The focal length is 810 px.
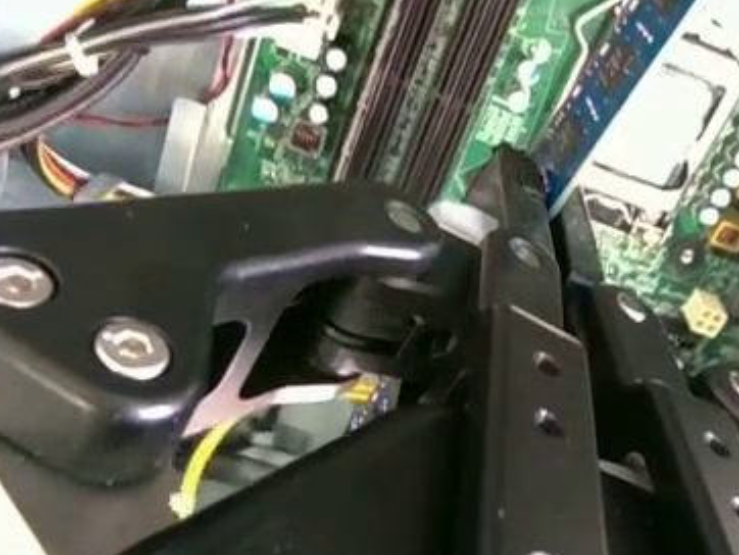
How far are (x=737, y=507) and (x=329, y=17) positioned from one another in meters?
0.176

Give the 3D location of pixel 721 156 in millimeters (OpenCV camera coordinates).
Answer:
(113, -39, 248)

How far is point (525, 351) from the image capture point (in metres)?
0.097

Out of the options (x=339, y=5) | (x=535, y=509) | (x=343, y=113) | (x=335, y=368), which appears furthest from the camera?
(x=343, y=113)

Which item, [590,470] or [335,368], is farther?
[335,368]

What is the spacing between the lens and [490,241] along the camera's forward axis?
12.6cm

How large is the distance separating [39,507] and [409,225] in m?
0.062

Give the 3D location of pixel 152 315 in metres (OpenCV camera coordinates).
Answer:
(-0.021, 0.004, 0.082)

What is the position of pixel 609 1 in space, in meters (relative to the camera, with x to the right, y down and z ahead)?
(0.070, -0.080, 0.227)

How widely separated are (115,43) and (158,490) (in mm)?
145

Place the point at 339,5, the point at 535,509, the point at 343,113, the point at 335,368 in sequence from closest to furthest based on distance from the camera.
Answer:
the point at 535,509 < the point at 335,368 < the point at 339,5 < the point at 343,113

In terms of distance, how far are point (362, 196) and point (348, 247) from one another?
0.014 metres

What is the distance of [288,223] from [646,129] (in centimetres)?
17.0

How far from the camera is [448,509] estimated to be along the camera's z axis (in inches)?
3.12

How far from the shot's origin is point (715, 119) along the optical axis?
0.780 ft

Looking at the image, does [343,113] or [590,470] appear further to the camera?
[343,113]

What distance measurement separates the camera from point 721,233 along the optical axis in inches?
10.08

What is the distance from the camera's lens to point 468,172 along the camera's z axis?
0.262m

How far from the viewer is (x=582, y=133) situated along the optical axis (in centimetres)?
15.6

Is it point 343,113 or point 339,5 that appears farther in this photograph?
point 343,113

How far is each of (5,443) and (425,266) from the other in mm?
58

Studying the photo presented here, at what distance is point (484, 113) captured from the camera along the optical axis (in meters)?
0.252

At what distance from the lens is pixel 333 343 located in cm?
11.5
